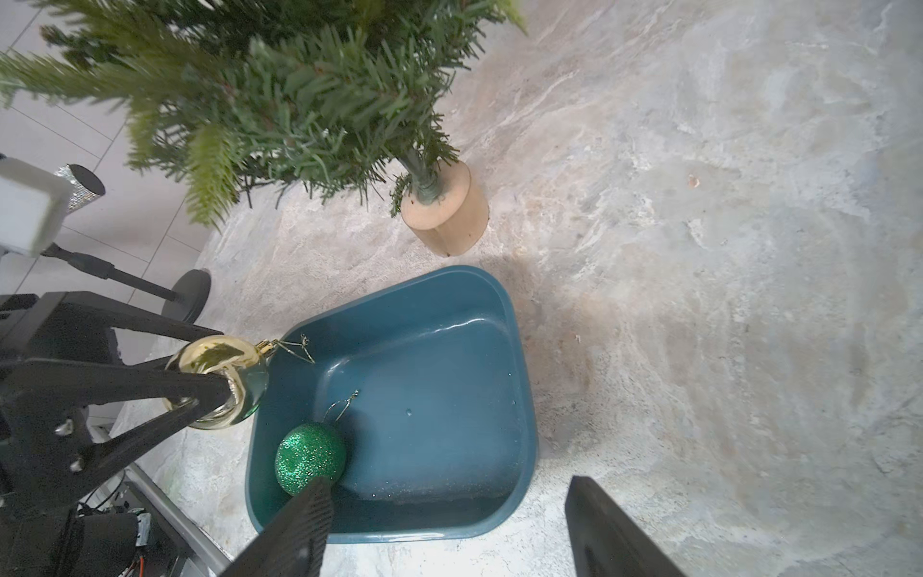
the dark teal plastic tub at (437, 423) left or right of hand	Left.
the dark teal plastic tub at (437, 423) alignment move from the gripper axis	10 millimeters left, 122 millimeters down.
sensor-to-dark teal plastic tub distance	279 millimeters.
